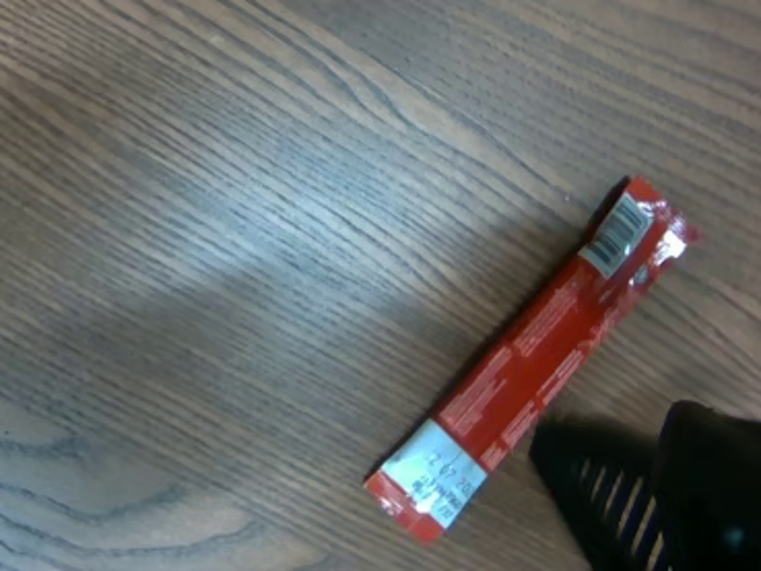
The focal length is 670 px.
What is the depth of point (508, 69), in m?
0.254
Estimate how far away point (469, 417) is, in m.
0.237
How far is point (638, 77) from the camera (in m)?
0.267
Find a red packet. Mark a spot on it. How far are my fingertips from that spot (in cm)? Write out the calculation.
Where the fingertips would meet: pixel (287, 438), depth ~ 9.5 cm
Red packet: pixel (425, 481), depth ~ 23.3 cm
Ahead = object depth - fingertip depth = 23.3 - 9.5 = 13.8 cm
Right of the fingertips ~ 4.7 cm
Down from the fingertips ~ 6.4 cm
Distance = sqrt(ahead**2 + right**2 + down**2) = sqrt(13.8**2 + 4.7**2 + 6.4**2) = 15.9 cm
